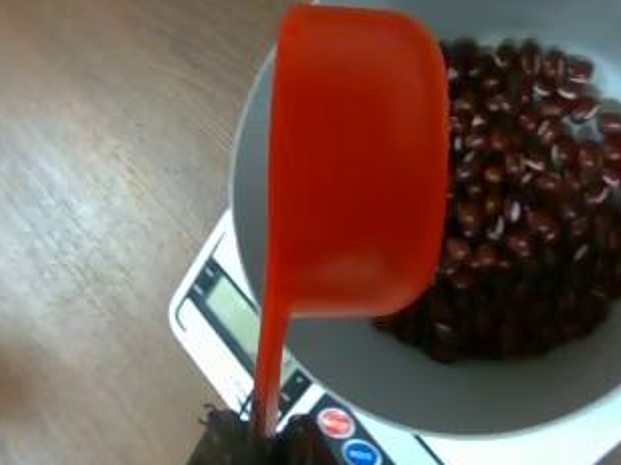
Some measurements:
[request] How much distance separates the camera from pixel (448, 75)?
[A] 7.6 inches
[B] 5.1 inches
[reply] [A]
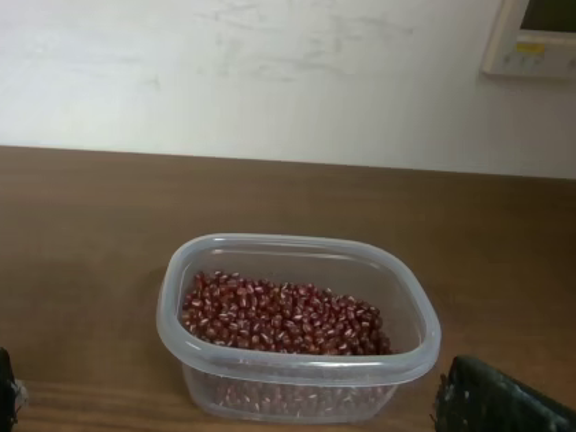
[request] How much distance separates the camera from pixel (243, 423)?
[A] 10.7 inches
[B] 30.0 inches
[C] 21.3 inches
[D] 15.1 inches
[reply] [A]
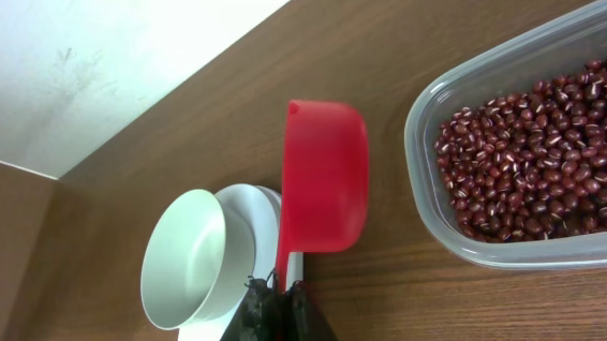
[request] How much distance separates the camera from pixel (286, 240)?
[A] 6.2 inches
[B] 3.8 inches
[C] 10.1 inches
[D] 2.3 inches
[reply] [B]
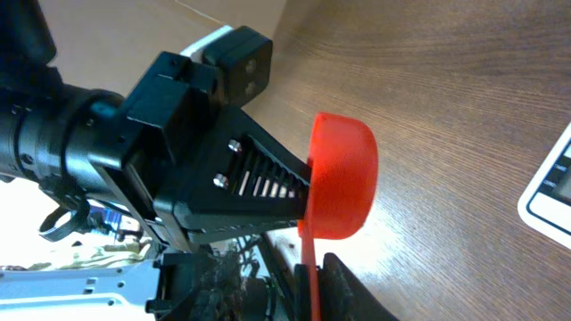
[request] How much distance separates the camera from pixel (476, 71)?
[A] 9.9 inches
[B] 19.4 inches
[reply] [A]
